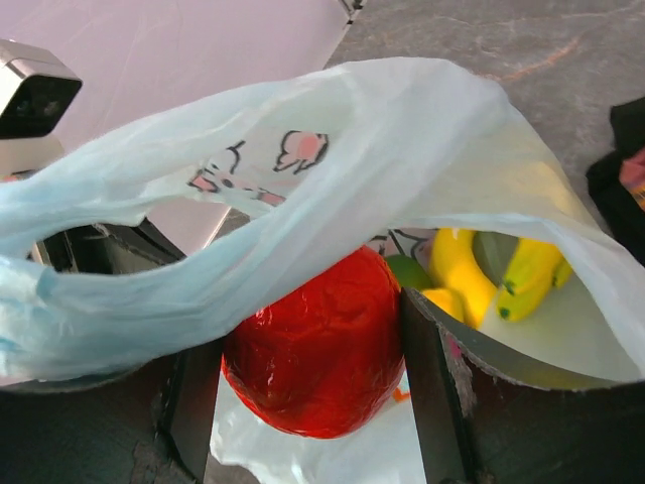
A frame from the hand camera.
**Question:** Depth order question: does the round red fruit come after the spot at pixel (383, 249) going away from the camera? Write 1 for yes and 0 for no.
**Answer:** 0

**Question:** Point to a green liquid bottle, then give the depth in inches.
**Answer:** not in the image

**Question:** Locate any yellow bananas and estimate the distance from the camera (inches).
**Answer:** (524, 266), 9.7 inches

